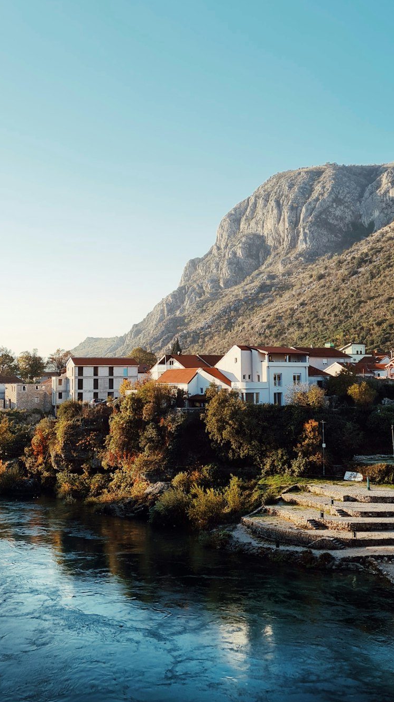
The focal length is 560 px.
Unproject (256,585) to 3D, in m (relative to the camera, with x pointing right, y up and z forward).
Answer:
(2.72, -10.73, 26.32)

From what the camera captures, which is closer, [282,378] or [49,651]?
[49,651]

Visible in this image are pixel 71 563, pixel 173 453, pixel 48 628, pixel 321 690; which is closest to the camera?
pixel 321 690

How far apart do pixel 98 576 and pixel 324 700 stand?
14396 mm

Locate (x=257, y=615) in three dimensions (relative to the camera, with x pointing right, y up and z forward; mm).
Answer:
(2422, -10466, 22865)

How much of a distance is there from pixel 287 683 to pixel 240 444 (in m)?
27.6

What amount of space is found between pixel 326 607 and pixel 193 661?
663cm

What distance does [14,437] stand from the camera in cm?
5804

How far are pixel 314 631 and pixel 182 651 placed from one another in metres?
4.92

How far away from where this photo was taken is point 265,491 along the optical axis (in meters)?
39.6

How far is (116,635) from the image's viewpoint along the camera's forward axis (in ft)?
70.3

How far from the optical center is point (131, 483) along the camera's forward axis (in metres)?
46.7

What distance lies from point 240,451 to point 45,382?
41581 mm

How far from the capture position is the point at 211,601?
24.6 metres

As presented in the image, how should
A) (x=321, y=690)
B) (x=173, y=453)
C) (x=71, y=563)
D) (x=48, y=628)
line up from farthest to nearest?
1. (x=173, y=453)
2. (x=71, y=563)
3. (x=48, y=628)
4. (x=321, y=690)

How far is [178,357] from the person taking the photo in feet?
220

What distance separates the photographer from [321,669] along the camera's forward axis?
1843 centimetres

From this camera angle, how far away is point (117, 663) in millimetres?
19431

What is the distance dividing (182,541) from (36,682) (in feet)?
55.3

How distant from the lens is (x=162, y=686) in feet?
58.7

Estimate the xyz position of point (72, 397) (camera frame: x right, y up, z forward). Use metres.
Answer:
(-15.35, -5.83, 70.32)

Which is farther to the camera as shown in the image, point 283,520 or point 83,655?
point 283,520
